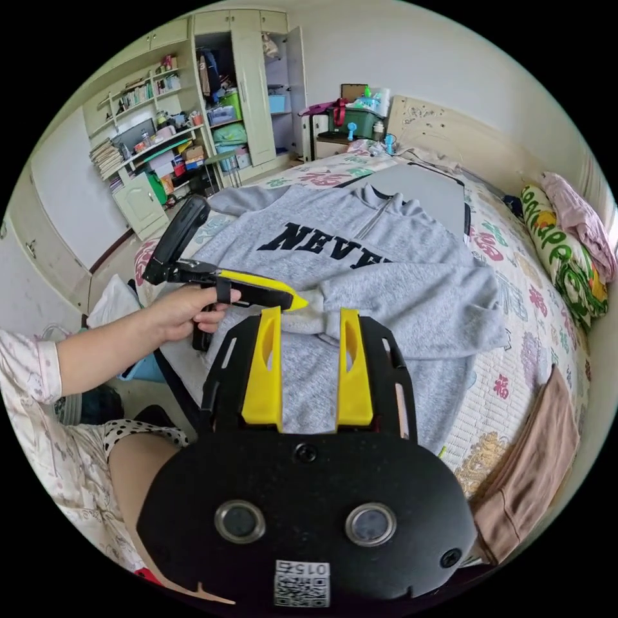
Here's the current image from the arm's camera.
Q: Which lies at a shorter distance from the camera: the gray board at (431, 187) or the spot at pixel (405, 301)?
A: The spot at pixel (405, 301).
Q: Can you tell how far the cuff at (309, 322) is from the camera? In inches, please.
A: 16.2 in.
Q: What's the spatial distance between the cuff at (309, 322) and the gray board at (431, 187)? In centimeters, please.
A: 140.7 cm.
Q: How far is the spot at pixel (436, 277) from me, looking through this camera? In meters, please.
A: 0.469 m.
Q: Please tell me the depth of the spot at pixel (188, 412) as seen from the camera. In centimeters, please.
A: 36.3 cm.
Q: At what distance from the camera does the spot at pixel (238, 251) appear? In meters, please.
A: 0.582 m.
